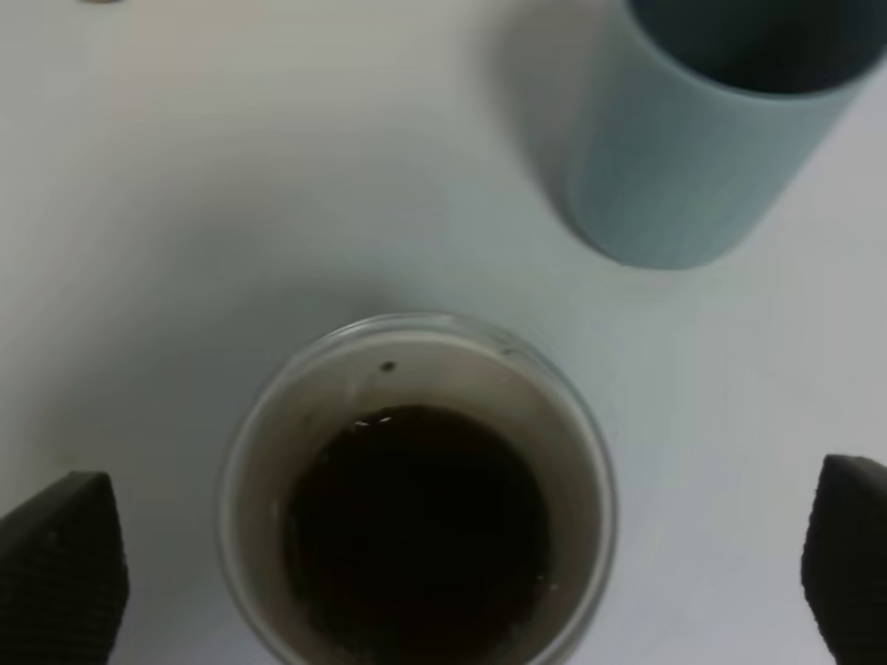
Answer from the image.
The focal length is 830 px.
| the tall teal cup @ (715, 96) offset from fingertips | 4.7cm right, then 5.6cm up, then 6.5cm forward |
